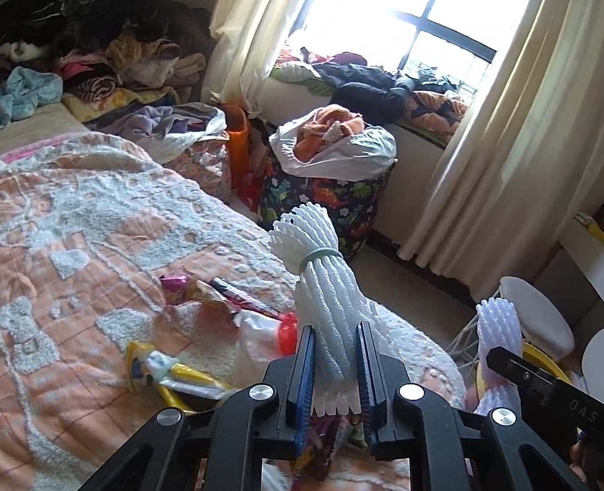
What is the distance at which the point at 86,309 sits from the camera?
0.225 m

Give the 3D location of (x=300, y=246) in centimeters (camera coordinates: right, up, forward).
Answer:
(-0.1, -0.1, 15.7)

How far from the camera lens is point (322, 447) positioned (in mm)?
182

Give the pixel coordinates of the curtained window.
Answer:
(405, 12)

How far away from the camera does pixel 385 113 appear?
1.230 meters

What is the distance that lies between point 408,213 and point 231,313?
1.252 metres

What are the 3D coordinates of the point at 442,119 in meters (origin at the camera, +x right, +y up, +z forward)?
(0.616, 0.583, 1.170)

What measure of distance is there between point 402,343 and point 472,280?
116.4 cm

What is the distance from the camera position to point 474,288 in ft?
4.145

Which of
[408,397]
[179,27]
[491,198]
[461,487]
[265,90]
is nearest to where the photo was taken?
[461,487]

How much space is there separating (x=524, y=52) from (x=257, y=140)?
132.4 centimetres

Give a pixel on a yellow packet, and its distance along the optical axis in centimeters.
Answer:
(162,369), 18.6 centimeters

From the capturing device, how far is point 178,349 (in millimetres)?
232

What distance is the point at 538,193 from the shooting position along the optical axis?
94.9 centimetres

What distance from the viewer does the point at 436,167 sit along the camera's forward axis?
3.797 feet

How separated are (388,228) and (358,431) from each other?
1306 millimetres

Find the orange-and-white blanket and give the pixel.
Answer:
[40, 257]

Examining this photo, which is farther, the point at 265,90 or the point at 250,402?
the point at 265,90

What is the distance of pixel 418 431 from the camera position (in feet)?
0.202

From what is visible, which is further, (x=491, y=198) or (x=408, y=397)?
(x=491, y=198)
